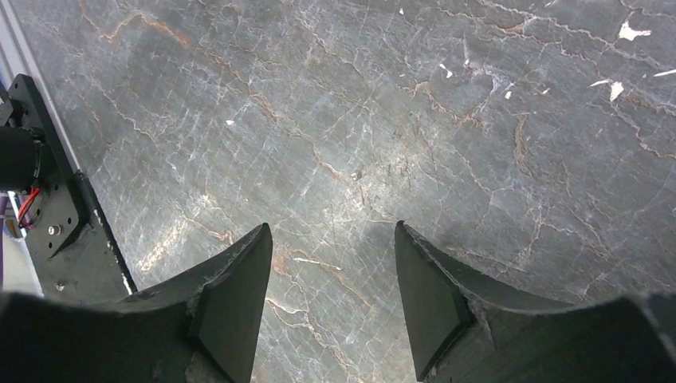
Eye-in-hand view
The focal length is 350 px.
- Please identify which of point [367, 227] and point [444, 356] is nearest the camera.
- Point [444, 356].
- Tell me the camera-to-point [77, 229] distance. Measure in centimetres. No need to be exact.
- Around 32cm.
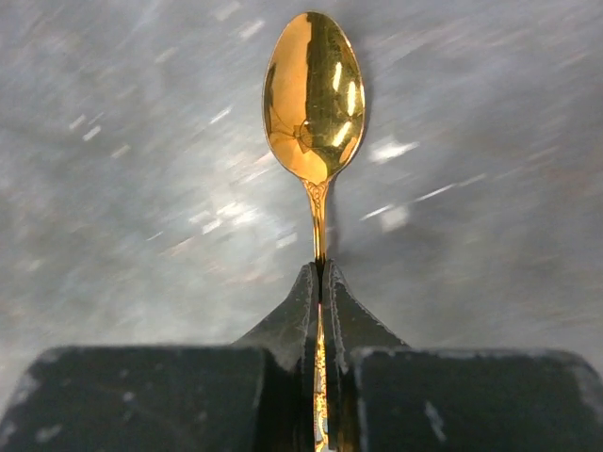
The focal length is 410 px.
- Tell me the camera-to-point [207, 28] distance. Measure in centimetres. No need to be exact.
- Around 15cm.
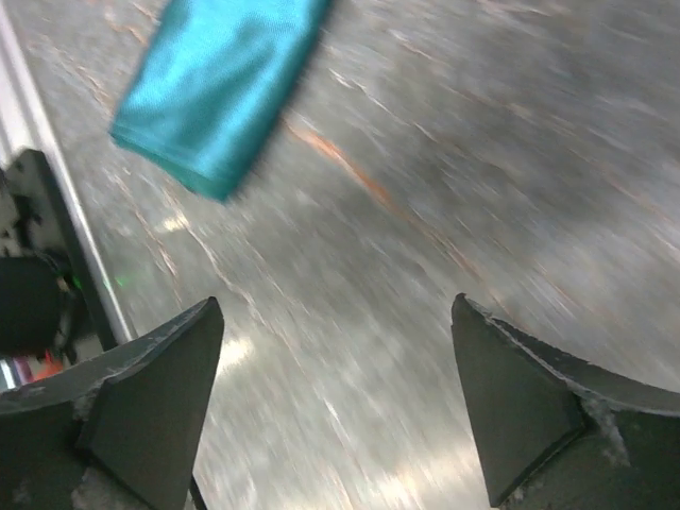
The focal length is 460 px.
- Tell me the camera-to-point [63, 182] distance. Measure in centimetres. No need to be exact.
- Around 29cm.
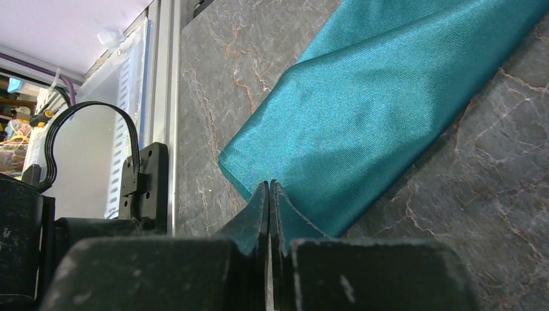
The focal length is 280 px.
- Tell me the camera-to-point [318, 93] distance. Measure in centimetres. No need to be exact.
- Around 15cm.
